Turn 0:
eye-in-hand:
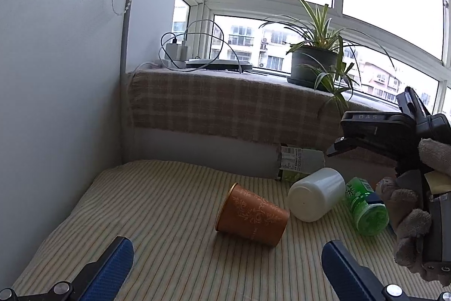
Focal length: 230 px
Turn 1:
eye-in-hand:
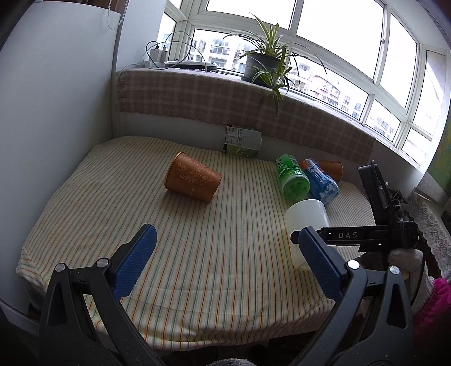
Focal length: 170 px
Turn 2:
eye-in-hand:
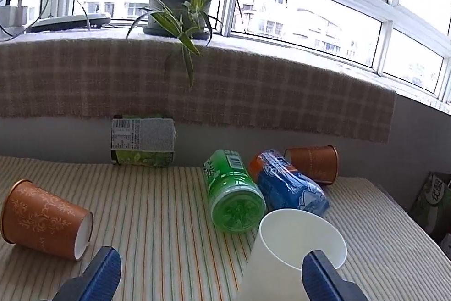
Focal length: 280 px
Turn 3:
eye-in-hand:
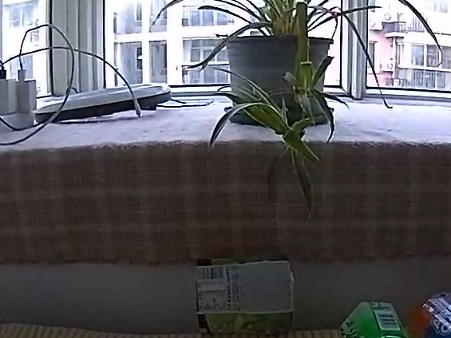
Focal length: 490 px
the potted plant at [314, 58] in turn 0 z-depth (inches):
19
